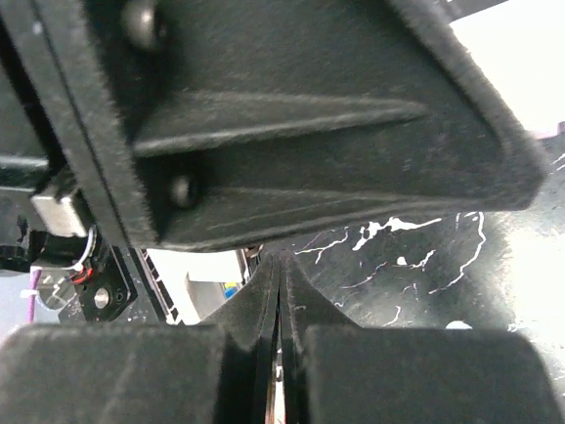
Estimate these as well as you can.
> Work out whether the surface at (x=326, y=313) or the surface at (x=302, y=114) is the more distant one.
surface at (x=326, y=313)
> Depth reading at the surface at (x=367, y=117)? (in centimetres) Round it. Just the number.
6
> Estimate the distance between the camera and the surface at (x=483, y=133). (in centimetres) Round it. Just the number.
7
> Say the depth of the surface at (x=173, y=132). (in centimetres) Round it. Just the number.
6
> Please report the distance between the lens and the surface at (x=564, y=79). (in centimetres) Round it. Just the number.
7
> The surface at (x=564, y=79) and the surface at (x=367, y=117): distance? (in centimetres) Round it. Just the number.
4
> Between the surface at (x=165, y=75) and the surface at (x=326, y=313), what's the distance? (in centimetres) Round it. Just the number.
6
